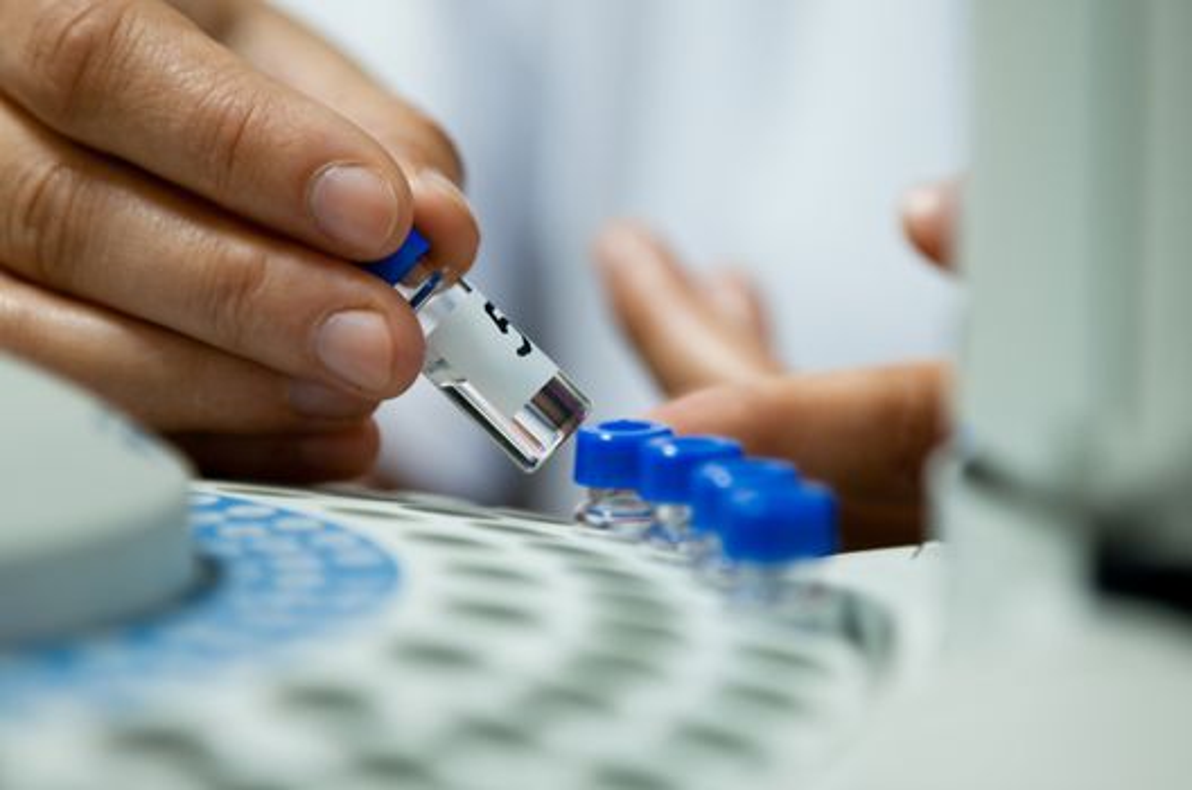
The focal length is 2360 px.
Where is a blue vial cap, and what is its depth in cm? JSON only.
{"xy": [777, 522], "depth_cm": 23.8}
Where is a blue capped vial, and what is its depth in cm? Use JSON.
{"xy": [486, 360], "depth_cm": 30.8}
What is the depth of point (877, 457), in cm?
39.4
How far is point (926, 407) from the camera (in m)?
0.41
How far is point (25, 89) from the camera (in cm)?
33.5
